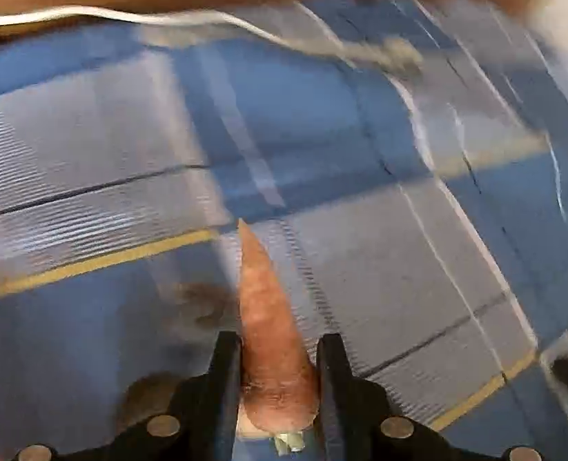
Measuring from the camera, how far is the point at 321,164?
0.292m

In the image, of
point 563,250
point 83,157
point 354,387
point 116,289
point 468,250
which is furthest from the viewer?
point 563,250

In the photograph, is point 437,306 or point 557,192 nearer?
point 437,306

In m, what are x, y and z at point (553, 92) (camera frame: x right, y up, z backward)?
(0.359, 0.183, -0.460)

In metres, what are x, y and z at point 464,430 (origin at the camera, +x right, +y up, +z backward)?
(0.110, -0.121, -0.221)

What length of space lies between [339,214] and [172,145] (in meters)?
0.119

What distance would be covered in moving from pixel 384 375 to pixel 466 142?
0.202 meters

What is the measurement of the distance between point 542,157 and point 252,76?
0.263 m

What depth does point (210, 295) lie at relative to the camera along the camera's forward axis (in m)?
0.228

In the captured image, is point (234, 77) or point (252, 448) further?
point (234, 77)

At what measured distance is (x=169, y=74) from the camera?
28.5 centimetres

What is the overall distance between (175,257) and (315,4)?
0.316m

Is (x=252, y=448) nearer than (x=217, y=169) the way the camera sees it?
Yes

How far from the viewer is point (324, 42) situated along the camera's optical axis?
0.362m

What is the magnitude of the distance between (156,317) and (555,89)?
55.9 centimetres

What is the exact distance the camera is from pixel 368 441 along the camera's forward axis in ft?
0.243

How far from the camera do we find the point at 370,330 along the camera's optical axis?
242 mm

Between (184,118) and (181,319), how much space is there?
14.0cm

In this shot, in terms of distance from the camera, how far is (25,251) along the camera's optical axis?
0.681ft

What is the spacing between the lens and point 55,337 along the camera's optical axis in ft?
0.629

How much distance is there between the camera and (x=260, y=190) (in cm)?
26.9

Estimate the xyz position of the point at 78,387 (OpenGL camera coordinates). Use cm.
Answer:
(-10.2, -7.8, -18.4)

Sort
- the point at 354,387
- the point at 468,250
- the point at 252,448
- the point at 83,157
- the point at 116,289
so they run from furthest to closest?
the point at 468,250 > the point at 83,157 > the point at 116,289 > the point at 252,448 > the point at 354,387
